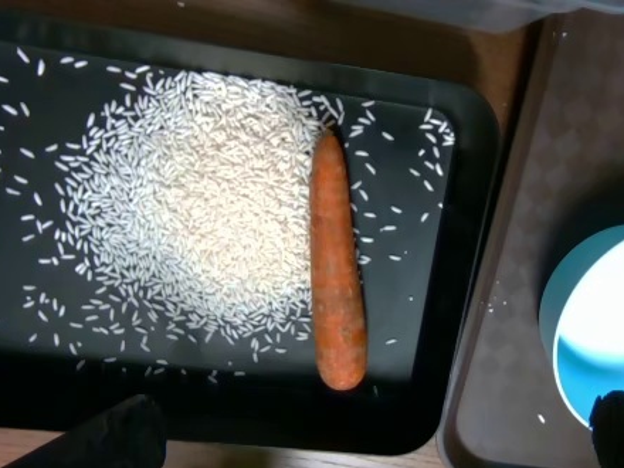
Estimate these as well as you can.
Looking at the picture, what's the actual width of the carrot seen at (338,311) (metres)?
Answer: 0.022 metres.
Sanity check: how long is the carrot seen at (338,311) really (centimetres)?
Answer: 12.9 centimetres.
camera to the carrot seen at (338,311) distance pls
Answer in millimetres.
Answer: 230 millimetres.
